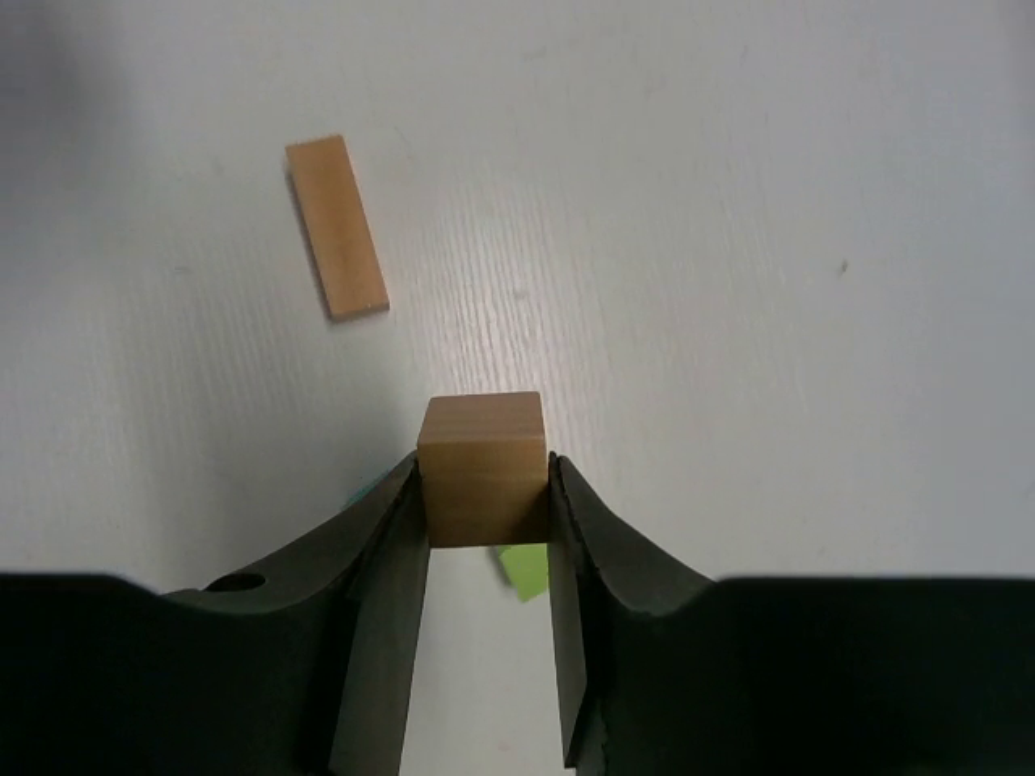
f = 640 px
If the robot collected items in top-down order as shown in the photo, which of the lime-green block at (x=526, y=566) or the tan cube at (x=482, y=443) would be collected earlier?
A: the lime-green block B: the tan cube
B
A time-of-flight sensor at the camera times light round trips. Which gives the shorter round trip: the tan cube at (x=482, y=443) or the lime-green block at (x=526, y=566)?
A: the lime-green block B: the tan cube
B
